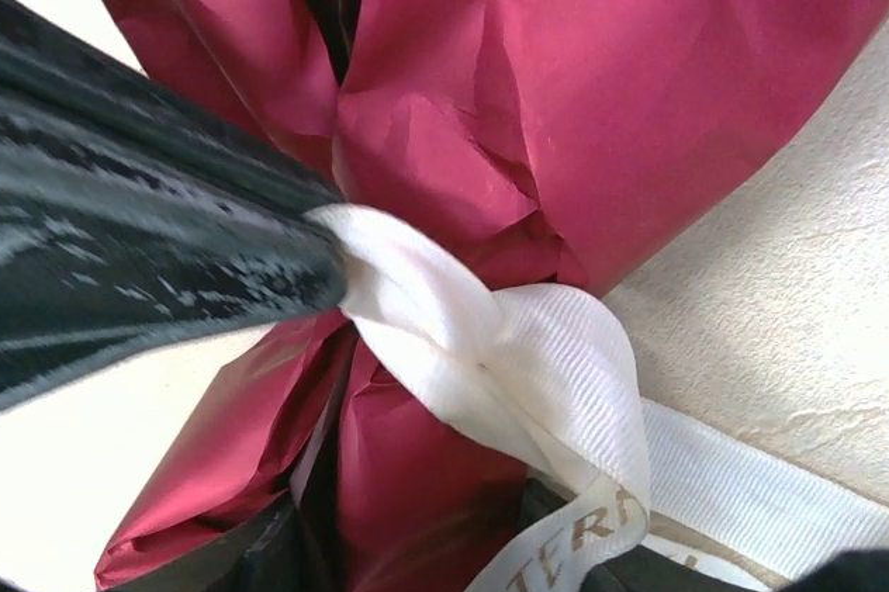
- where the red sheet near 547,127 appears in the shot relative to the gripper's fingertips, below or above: above
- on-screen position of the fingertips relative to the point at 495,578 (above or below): above
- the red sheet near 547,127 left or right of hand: right
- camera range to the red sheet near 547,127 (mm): 82
